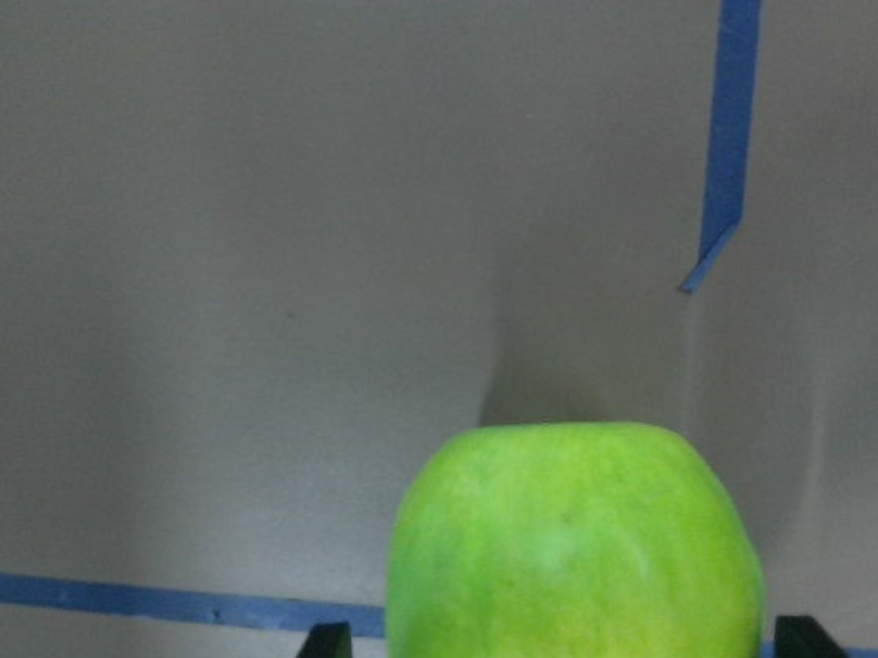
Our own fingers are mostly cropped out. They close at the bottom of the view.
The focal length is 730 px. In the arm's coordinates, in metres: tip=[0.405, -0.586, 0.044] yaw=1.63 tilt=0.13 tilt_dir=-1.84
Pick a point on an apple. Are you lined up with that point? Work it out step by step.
Apple: at (576, 588)
Going straight down, the gripper lands at: (558, 638)
Offset right in the picture ≈ 0.004 m
Offset up in the picture ≈ 0.019 m
Picture right, in the arm's axes = (cos(yaw), sin(yaw)) = (cos(1.63), sin(1.63)) = (-0.059, 0.998)
Picture up, in the arm's axes = (-sin(yaw), cos(yaw)) = (-0.998, -0.059)
Move = offset right × picture right + offset up × picture up = 0.004 × (-0.059, 0.998) + 0.019 × (-0.998, -0.059) = (-0.019, 0.003) m
Target = tip + move = (0.405, -0.586) + (-0.019, 0.003) = (0.386, -0.583) m
Distance to move = √((-0.019)² + 0.003²) = 0.019 m
Lined up (within 0.02 m)? 0.019 < 0.02, so yes
